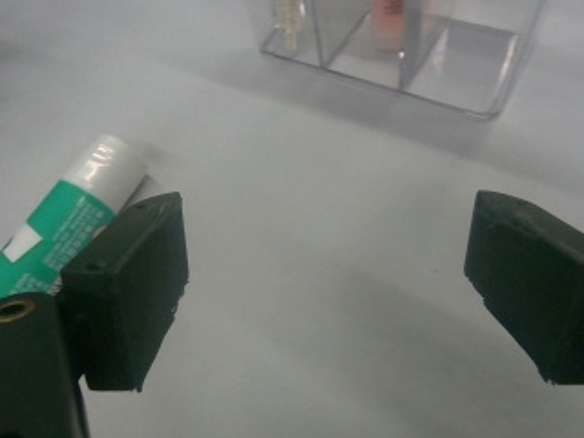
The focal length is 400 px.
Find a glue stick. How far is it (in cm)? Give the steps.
Location: (50, 247)
Edges: (15, 236), (57, 274)
Apparent size = √((57 − 15)² + (274 − 236)²) = 57 px
True size ≈ 2.0 cm
Depth = focal length × true size ÷ apparent size = 400 × 2.0 ÷ 57 = 14.0 cm
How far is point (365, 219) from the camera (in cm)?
15.4
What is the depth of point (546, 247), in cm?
7.4
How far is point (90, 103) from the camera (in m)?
0.215
